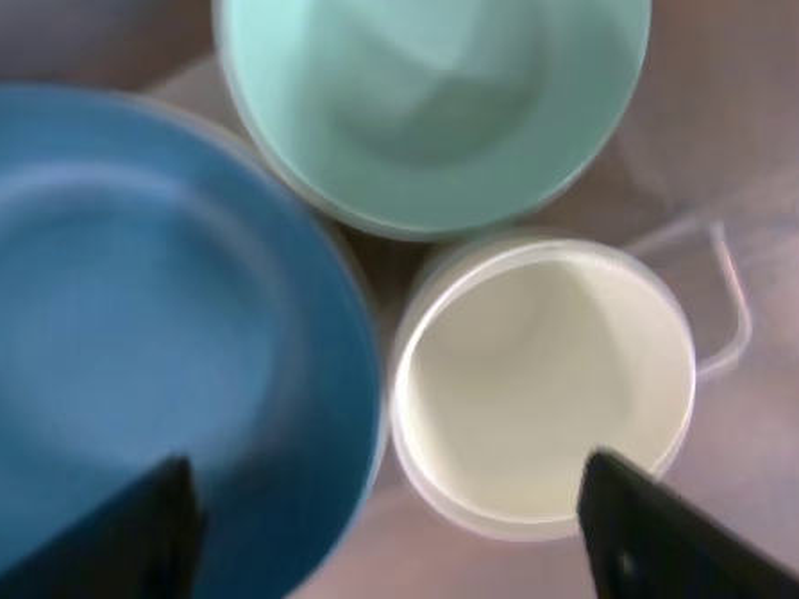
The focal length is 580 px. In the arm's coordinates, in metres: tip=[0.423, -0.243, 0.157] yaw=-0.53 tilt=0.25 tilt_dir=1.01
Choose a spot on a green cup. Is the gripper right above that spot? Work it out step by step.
Green cup: pixel (433, 70)
Spot straight below the gripper: (392, 280)
Error right in the image ≈ 0.015 m
Error up in the image ≈ 0.084 m
Image right, in the arm's axes = (cos(yaw), sin(yaw)) = (cos(-0.53), sin(-0.53)) = (0.863, -0.506)
Image up, in the arm's axes = (-sin(yaw), cos(yaw)) = (0.506, 0.863)
Move = error right × image right + error up × image up = 0.015 × (0.863, -0.506) + 0.084 × (0.506, 0.863) = (0.055, 0.065) m
Goal = tip + move = (0.423, -0.243) + (0.055, 0.065) = (0.478, -0.178) m
Length of the move = √(0.055² + 0.065²) = 0.085 m
Lined up (within 0.02 m)? 0.085 ≥ 0.02, so no
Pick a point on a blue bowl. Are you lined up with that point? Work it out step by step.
Blue bowl: pixel (95, 319)
Spot straight below the gripper: (392, 280)
Error right in the image ≈ -0.118 m
Error up in the image ≈ -0.011 m
Image right, in the arm's axes = (cos(yaw), sin(yaw)) = (cos(-0.53), sin(-0.53)) = (0.863, -0.506)
Image up, in the arm's axes = (-sin(yaw), cos(yaw)) = (0.506, 0.863)
Move = error right × image right + error up × image up = -0.118 × (0.863, -0.506) + (-0.011) × (0.506, 0.863) = (-0.107, 0.050) m
Goal = tip + move = (0.423, -0.243) + (-0.107, 0.050) = (0.316, -0.193) m
Length of the move = √((-0.107)² + 0.050²) = 0.118 m
Lined up (within 0.02 m)? 0.118 ≥ 0.02, so no
